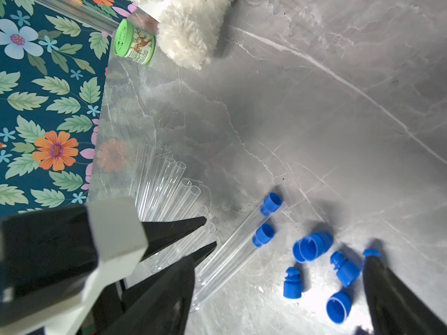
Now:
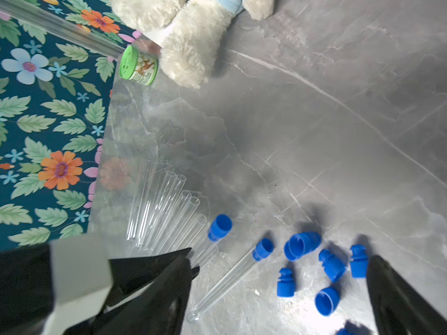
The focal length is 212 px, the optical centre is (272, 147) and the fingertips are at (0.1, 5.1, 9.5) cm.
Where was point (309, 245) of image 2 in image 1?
[321, 248]
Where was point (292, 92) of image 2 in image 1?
[304, 78]
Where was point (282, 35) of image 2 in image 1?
[295, 12]
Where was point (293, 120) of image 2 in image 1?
[304, 109]
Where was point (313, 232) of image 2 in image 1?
[325, 233]
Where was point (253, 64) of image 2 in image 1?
[260, 45]
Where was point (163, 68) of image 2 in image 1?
[161, 45]
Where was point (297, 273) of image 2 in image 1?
[305, 273]
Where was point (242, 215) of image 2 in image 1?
[246, 208]
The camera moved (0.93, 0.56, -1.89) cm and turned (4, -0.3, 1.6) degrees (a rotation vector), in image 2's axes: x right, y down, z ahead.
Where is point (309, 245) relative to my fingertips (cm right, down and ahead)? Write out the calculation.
In image 1: (321, 248)
Lens distortion: small
Without the rotation = (321, 248) rotated by (-4, 0.3, -1.6) degrees = (327, 265)
Shift in y = 265 - 245 = 20 px
Pixels from centre = 265 - 147 = 118 px
Depth = (focal length * move down - pixels from centre * move ahead) / shift = (212 * 0.56 - 118 * (-1.89)) / 20 = (118.72 - (-223.02)) / 20 = 341.74 / 20 = 17.1 cm
Right of the camera ≈ 3.0 cm
Down from the camera ≈ 7.4 cm
From the fingertips = (right, down, depth) - fingertips = (3.0, 7.4, 17.1) - (0.1, 5.1, 9.5) = (2.9, 2.3, 7.6) cm
Would the fingertips close on that exact spot? no
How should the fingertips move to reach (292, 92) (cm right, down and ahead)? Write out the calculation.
In image 1: (304, 78)
Lens distortion: small
Without the rotation = (304, 78) rotated by (-4, 0.3, -1.6) degrees = (303, 93)
Shift in x = 303 - 292 = 11 px
Pixels from centre = 303 - 272 = 31 px
Depth = (focal length * move right - pixels from centre * move ahead) / shift = (212 * 0.93 - 31 * (-1.89)) / 11 = (197.16 - (-58.59)) / 11 = 255.75 / 11 = 23.2 cm
Right of the camera ≈ 2.2 cm
Down from the camera ≈ -5.6 cm
From the fingertips = (right, down, depth) - fingertips = (2.2, -5.6, 23.2) - (0.1, 5.1, 9.5) = (2.1, -10.7, 13.7) cm
Would the fingertips close on that exact spot? no
